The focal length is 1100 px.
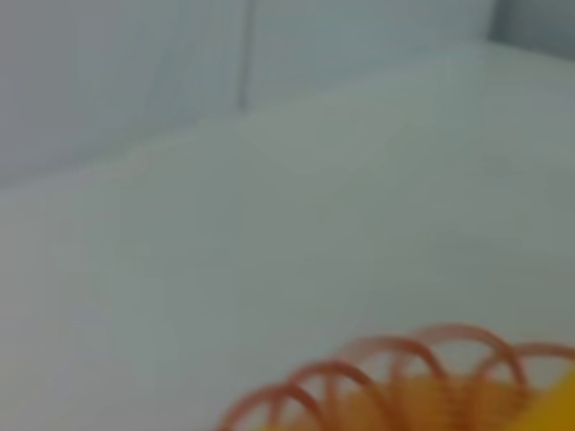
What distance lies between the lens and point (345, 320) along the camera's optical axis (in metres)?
0.50

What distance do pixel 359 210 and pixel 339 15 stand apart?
0.741 ft

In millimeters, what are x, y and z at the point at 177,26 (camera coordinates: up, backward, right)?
(112, -649, -65)

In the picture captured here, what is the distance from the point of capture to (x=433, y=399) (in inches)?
14.03

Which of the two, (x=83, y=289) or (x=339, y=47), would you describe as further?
(x=339, y=47)

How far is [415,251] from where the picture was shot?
1.879ft

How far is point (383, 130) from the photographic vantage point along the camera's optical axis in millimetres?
747

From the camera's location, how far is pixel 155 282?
0.51 meters

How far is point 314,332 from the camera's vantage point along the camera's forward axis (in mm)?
485

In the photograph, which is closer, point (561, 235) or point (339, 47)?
point (561, 235)

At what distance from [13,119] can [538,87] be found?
0.47m

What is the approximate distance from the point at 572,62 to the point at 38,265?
61.0cm

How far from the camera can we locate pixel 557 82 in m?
0.91

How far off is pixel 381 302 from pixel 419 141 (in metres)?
0.24

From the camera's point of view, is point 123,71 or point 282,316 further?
point 123,71

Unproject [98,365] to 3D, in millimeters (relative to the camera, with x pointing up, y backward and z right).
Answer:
(-60, -443, -76)

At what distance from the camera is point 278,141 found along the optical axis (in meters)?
0.70
